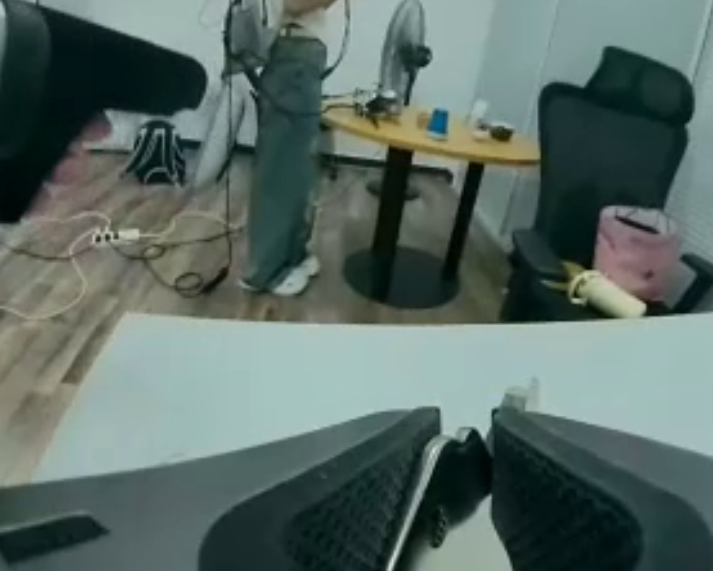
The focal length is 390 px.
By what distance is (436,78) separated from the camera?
2681 millimetres

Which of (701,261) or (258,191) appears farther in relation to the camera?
(258,191)

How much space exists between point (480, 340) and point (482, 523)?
156 mm

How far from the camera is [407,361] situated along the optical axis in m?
0.287

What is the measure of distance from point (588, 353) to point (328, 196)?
2475mm

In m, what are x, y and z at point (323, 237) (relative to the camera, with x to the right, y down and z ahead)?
(-0.182, -0.250, 2.118)

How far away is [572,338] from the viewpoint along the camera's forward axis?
1.036 feet

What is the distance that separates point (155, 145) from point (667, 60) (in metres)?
2.808

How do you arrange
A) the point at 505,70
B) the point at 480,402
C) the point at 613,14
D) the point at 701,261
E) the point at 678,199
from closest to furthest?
the point at 480,402, the point at 701,261, the point at 678,199, the point at 613,14, the point at 505,70

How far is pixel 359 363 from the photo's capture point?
0.926ft

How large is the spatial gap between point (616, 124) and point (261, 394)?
108.8cm

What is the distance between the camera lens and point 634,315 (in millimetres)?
820

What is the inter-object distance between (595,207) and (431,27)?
2.321 meters

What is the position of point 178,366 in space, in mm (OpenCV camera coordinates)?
(-118, 55, 264)

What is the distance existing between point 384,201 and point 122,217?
58.81 inches

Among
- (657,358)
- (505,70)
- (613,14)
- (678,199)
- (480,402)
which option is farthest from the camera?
(505,70)

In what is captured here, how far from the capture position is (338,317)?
1.563 m

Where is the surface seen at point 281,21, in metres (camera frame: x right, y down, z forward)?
(-0.273, -0.800, 1.076)

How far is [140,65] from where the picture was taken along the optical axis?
13.5 cm

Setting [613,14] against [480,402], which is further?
[613,14]

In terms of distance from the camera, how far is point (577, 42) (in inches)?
54.65

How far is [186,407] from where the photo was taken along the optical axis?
237mm

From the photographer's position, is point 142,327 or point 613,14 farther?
point 613,14
